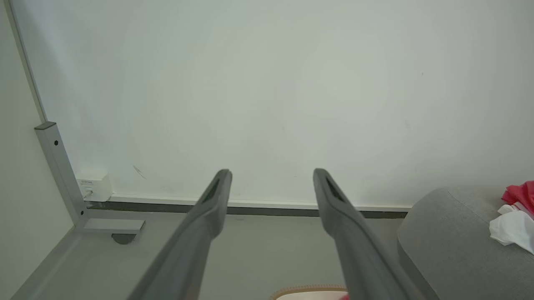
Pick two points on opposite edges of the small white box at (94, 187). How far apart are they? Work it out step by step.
Real span ≈ 9.6 cm
Endpoints: (93, 172), (95, 201)
Span in pixels = sqrt((95 - 93)^2 + (201 - 172)^2) = 29 px
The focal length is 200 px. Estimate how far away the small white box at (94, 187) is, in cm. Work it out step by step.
Depth = focal length * real span / span in pixels = 200 * 9.6 / 29 = 66.2 cm
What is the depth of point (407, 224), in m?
0.614
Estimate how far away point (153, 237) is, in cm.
65.6
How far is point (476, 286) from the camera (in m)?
0.404
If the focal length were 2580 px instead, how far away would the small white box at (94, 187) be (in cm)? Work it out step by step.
Depth = focal length * real span / span in pixels = 2580 * 9.6 / 29 = 854.1 cm
